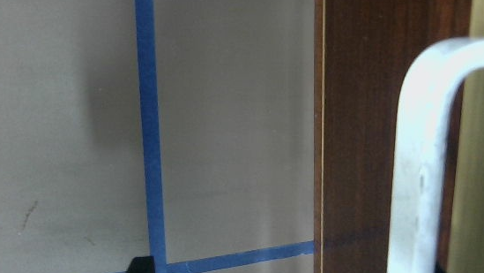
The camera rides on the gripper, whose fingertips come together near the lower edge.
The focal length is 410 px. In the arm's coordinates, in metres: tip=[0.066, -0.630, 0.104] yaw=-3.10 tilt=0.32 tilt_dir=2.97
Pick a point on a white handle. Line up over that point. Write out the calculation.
White handle: at (435, 75)
Spot straight below the gripper: (212, 178)
Gap right in the picture ≈ 0.046 m
Gap up in the picture ≈ 0.073 m
Picture right, in the arm's axes = (cos(yaw), sin(yaw)) = (cos(-3.10), sin(-3.10)) = (-0.999, -0.042)
Picture up, in the arm's axes = (-sin(yaw), cos(yaw)) = (0.042, -0.999)
Move = gap right × picture right + gap up × picture up = 0.046 × (-0.999, -0.042) + 0.073 × (0.042, -0.999) = (-0.043, -0.075) m
Goal = tip + move = (0.066, -0.630) + (-0.043, -0.075) = (0.023, -0.705) m
Length of the move = √((-0.043)² + (-0.075)²) = 0.086 m
Lined up before the move (within 0.02 m)? 0.086 ≥ 0.02, so no
